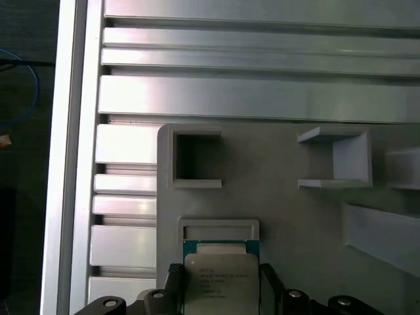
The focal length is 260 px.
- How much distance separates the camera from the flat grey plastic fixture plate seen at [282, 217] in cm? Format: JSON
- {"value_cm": 19.6}
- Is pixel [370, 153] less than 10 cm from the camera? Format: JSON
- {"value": false}
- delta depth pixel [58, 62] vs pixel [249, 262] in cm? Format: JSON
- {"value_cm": 6.8}
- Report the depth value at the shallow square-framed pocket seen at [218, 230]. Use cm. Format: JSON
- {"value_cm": 18.4}
